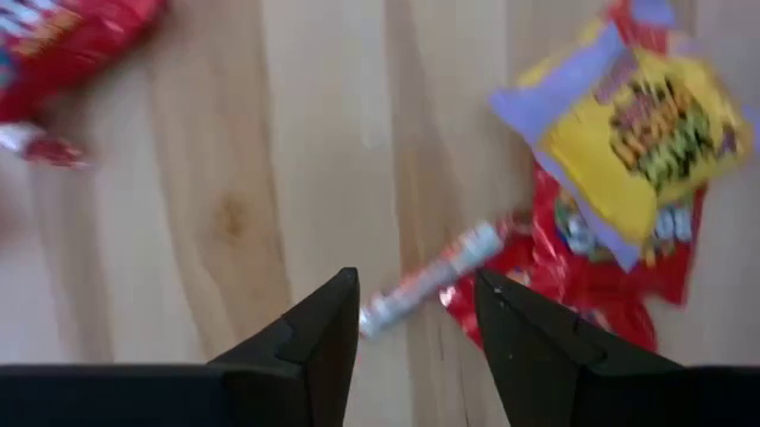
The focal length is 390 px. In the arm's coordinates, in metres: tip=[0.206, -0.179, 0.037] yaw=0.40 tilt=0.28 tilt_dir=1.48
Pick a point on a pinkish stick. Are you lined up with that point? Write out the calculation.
Pinkish stick: pixel (430, 281)
Spot straight below the gripper: (395, 254)
Offset right in the image ≈ 0.014 m
Offset up in the image ≈ -0.011 m
Image right, in the arm's axes = (cos(yaw), sin(yaw)) = (cos(0.40), sin(0.40)) = (0.921, 0.389)
Image up, in the arm's axes = (-sin(yaw), cos(yaw)) = (-0.389, 0.921)
Move = offset right * image right + offset up * image up = 0.014 * (0.921, 0.389) + (-0.011) * (-0.389, 0.921) = (0.017, -0.005) m
Target = tip + move = (0.206, -0.179) + (0.017, -0.005) = (0.223, -0.184) m
Distance to move = sqrt(0.017^2 + (-0.005)^2) = 0.018 m
Lined up (within 0.02 m)? 0.018 < 0.02, so yes
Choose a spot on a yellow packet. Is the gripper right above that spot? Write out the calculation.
Yellow packet: pixel (637, 131)
Spot straight below the gripper: (395, 254)
Offset right in the image ≈ 0.082 m
Offset up in the image ≈ 0.047 m
Image right, in the arm's axes = (cos(yaw), sin(yaw)) = (cos(0.40), sin(0.40)) = (0.921, 0.389)
Image up, in the arm's axes = (-sin(yaw), cos(yaw)) = (-0.389, 0.921)
Move = offset right * image right + offset up * image up = 0.082 * (0.921, 0.389) + 0.047 * (-0.389, 0.921) = (0.057, 0.075) m
Target = tip + move = (0.206, -0.179) + (0.057, 0.075) = (0.263, -0.104) m
Distance to move = sqrt(0.057^2 + 0.075^2) = 0.094 m
Lined up (within 0.02 m)? 0.094 >= 0.02, so no
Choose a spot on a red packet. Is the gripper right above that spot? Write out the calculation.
Red packet: pixel (594, 279)
Spot straight below the gripper: (395, 254)
Offset right in the image ≈ 0.074 m
Offset up in the image ≈ -0.009 m
Image right, in the arm's axes = (cos(yaw), sin(yaw)) = (cos(0.40), sin(0.40)) = (0.921, 0.389)
Image up, in the arm's axes = (-sin(yaw), cos(yaw)) = (-0.389, 0.921)
Move = offset right * image right + offset up * image up = 0.074 * (0.921, 0.389) + (-0.009) * (-0.389, 0.921) = (0.072, 0.020) m
Target = tip + move = (0.206, -0.179) + (0.072, 0.020) = (0.278, -0.159) m
Distance to move = sqrt(0.072^2 + 0.020^2) = 0.075 m
Lined up (within 0.02 m)? 0.075 >= 0.02, so no
